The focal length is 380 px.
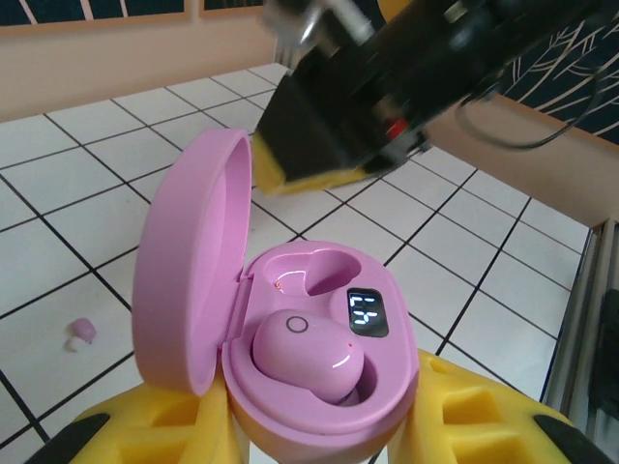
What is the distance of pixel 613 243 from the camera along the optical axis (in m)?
0.60

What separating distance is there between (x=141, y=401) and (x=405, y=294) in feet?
1.28

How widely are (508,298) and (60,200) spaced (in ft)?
1.75

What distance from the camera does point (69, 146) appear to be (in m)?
0.50

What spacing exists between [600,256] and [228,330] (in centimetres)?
66.1

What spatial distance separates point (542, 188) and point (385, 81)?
65.6cm

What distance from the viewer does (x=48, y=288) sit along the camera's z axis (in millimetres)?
345

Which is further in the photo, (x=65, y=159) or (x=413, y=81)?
(x=65, y=159)

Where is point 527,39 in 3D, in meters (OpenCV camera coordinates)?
(0.103, -0.091, 0.177)

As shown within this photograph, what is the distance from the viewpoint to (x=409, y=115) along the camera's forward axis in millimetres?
186

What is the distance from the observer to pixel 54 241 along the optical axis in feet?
1.26

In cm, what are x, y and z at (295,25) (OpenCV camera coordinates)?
(-0.7, -11.7, 21.4)

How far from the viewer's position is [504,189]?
64.9 centimetres

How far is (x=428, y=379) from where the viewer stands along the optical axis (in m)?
0.07

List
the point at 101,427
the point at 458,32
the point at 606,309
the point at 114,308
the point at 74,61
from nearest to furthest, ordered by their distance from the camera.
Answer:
1. the point at 101,427
2. the point at 458,32
3. the point at 114,308
4. the point at 606,309
5. the point at 74,61

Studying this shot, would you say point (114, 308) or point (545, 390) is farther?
point (545, 390)

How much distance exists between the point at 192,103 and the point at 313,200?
0.974 ft

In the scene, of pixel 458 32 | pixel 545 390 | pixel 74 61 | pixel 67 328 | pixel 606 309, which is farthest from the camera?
pixel 74 61

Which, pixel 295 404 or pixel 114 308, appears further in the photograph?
pixel 114 308

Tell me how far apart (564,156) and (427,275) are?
401mm

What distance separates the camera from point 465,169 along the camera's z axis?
0.67m

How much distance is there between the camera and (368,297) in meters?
0.09

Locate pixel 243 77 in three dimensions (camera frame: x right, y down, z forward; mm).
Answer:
(-129, -313, 764)
